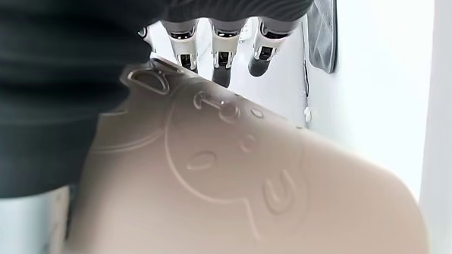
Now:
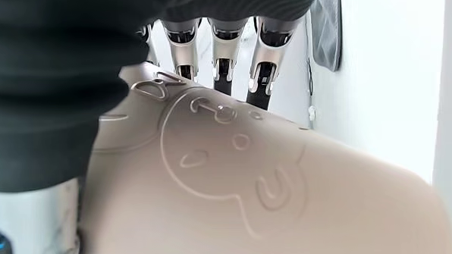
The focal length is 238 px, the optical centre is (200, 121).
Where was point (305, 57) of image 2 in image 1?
[301, 59]
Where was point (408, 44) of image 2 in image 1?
[399, 48]
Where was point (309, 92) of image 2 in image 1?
[304, 93]
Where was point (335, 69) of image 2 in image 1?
[330, 71]
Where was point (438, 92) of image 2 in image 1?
[427, 94]
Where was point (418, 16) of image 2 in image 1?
[408, 21]
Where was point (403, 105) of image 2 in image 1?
[394, 106]
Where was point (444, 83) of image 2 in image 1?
[432, 85]
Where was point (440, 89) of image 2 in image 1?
[428, 91]
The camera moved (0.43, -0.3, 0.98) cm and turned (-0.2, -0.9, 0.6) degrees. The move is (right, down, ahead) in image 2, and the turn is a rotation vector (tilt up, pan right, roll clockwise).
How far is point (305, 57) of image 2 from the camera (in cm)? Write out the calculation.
Match in image 1: (301, 59)
Lens distortion: small
Corrected for the turn = (301, 59) rotated by (0.2, 0.9, -0.6) degrees = (305, 57)
Disparity in x = 305 - 305 = 0 px, too small to triangulate
Depth ≈ 77.1 cm
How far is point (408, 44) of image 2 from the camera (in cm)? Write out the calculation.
Match in image 1: (399, 48)
Lens distortion: small
Corrected for the turn = (399, 48) rotated by (0.2, 0.9, -0.6) degrees = (405, 44)
Disparity in x = 405 - 408 = -3 px, too small to triangulate
Depth ≈ 26.1 cm
